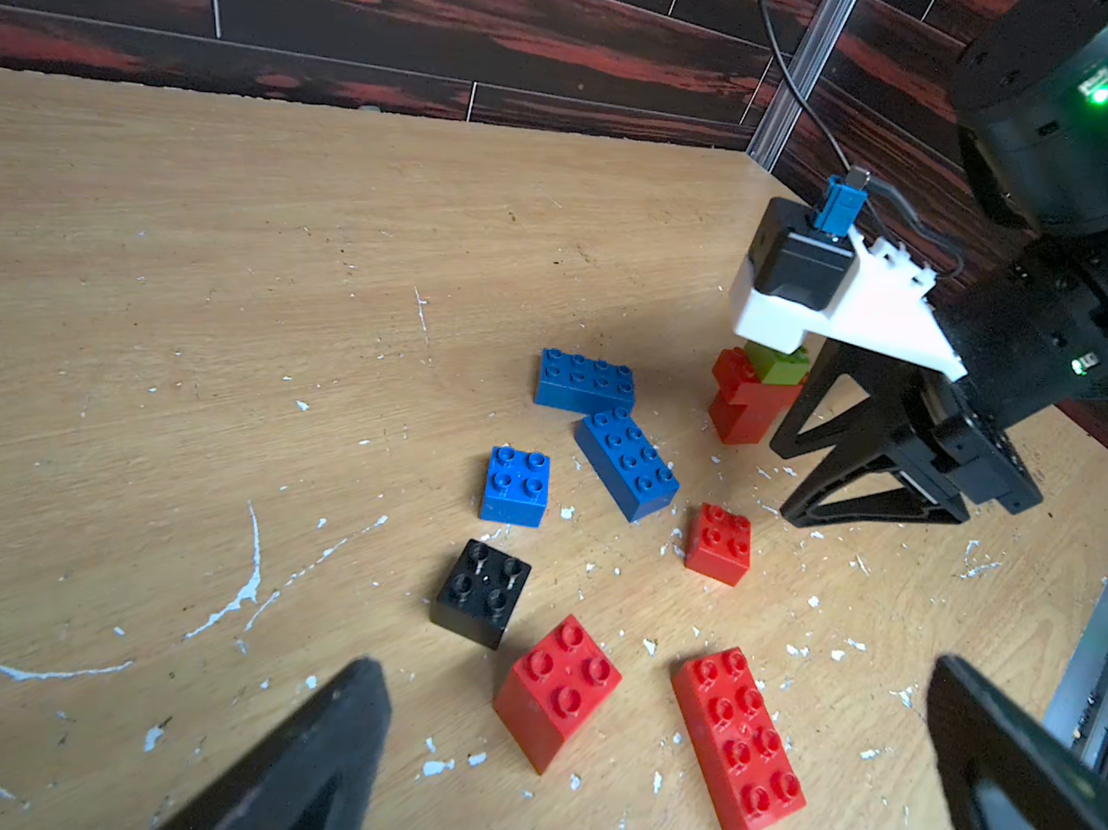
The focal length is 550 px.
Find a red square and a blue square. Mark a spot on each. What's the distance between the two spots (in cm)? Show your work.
Red square: at (721, 533), depth: about 30.9 cm
Blue square: at (518, 471), depth: about 28.8 cm
Offset across the image: about 11.4 cm
Depth offset = 30.9 - 28.8 = 2.1 cm
Distance = sqrt(offset across the image^2 + depth offset^2) = sqrt(11.4^2 + 2.1^2) = 11.6 cm
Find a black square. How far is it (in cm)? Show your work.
Position in the image: (485, 584)
Edge pixels: (446, 577), (514, 608)
Span in the image = sqrt((514 - 446)^2 + (608 - 577)^2) = 75 px
Actual span: about 3.1 cm
Depth = focal length * actual span / span in the image = 550 * 3.1 / 75 = 22.7 cm
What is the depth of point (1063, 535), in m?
0.475
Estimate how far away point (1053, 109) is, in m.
0.168
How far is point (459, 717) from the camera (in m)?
0.221
